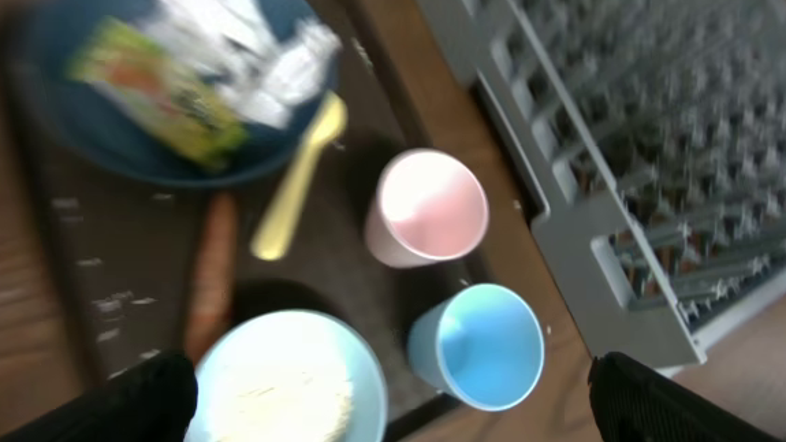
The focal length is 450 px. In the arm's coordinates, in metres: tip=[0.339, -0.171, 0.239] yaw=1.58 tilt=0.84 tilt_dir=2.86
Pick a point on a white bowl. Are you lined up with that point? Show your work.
White bowl: at (287, 331)
Going straight down, the gripper lands at: (283, 374)
Gap right in the image ≈ -0.002 m
Gap up in the image ≈ 0.027 m
Image right, in the arm's axes = (cos(yaw), sin(yaw)) = (cos(1.58), sin(1.58)) = (-0.009, 1.000)
Image up, in the arm's axes = (-sin(yaw), cos(yaw)) = (-1.000, -0.009)
Move = gap right × image right + gap up × image up = -0.002 × (-0.009, 1.000) + 0.027 × (-1.000, -0.009) = (-0.027, -0.002) m
Target = tip + move = (0.339, -0.171) + (-0.027, -0.002) = (0.312, -0.173) m
Distance to move = √((-0.027)² + (-0.002)²) = 0.027 m
Lined up (within 0.02 m)? 0.027 ≥ 0.02, so no
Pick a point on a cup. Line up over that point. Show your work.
Cup: at (476, 341)
Going straight down, the gripper lands at: (283, 374)
Gap right in the image ≈ 0.143 m
Gap up in the image ≈ 0.026 m
Image right, in the arm's axes = (cos(yaw), sin(yaw)) = (cos(1.58), sin(1.58)) = (-0.009, 1.000)
Image up, in the arm's axes = (-sin(yaw), cos(yaw)) = (-1.000, -0.009)
Move = gap right × image right + gap up × image up = 0.143 × (-0.009, 1.000) + 0.026 × (-1.000, -0.009) = (-0.027, 0.143) m
Target = tip + move = (0.339, -0.171) + (-0.027, 0.143) = (0.312, -0.028) m
Distance to move = √((-0.027)² + 0.143²) = 0.146 m
Already lined up (within 0.02 m)? 0.146 ≥ 0.02, so no
